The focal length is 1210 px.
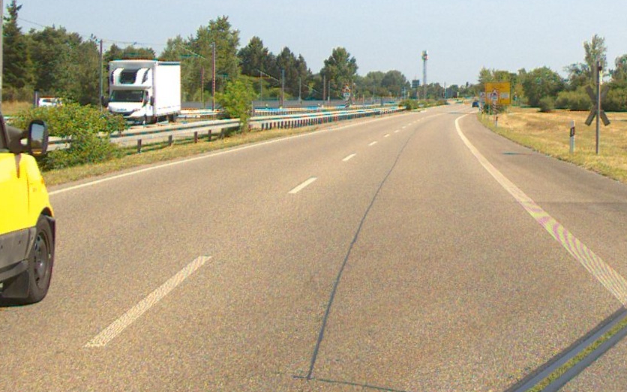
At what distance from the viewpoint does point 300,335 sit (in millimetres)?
7546

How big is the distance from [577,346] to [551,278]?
2704 mm

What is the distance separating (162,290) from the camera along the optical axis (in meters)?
9.17

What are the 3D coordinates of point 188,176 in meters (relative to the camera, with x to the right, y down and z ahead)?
(-2.18, -0.34, 21.63)

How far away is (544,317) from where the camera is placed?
813 centimetres

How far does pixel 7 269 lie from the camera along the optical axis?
8193 millimetres

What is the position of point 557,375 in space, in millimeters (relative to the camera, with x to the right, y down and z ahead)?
(1327, 928, 6592)

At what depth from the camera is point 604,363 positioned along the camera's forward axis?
22.2 ft

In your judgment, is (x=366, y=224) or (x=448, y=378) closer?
(x=448, y=378)

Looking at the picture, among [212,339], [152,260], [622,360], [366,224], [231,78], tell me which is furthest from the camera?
[231,78]

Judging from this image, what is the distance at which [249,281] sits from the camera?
9.61 meters

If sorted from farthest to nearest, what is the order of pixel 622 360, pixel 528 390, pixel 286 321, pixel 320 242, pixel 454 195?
pixel 454 195 → pixel 320 242 → pixel 286 321 → pixel 622 360 → pixel 528 390

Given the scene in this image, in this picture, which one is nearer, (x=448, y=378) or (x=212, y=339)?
(x=448, y=378)

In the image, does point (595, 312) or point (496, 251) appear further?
point (496, 251)

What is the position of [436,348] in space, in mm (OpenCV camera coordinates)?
(718, 835, 7058)

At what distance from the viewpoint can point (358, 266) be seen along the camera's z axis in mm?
10396

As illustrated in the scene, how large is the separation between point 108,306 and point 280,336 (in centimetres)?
155

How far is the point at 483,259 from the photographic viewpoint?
10827mm

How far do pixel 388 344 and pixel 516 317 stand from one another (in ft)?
4.31

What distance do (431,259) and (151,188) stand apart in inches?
336

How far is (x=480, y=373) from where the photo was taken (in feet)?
21.4

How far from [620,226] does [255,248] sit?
4.45 metres

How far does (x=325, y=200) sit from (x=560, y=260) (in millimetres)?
6205
